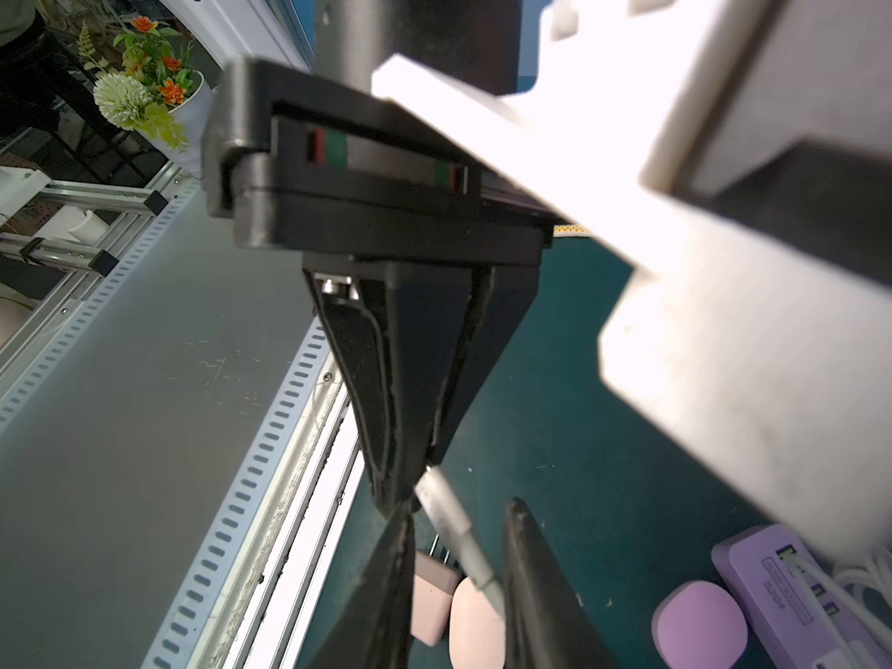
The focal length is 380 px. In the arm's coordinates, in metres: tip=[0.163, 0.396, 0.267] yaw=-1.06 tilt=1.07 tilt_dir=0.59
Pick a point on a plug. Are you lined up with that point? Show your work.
Plug: pixel (461, 538)
Going straight down, the gripper lands at: (460, 532)
Gap right in the picture ~ 0.000 m
Gap up in the picture ~ -0.001 m
Picture right, in the arm's axes = (cos(yaw), sin(yaw)) = (cos(-1.06), sin(-1.06)) = (0.489, -0.872)
Picture up, in the arm's axes = (-sin(yaw), cos(yaw)) = (0.872, 0.489)
Move = gap right * picture right + gap up * picture up = 0.000 * (0.489, -0.872) + (-0.001) * (0.872, 0.489) = (-0.001, 0.000) m
New position = tip + move = (0.163, 0.396) + (-0.001, 0.000) = (0.162, 0.396) m
Distance to move = sqrt((-0.001)**2 + 0.000**2) = 0.001 m
Lined up (within 0.02 m)? 0.001 < 0.02, so yes
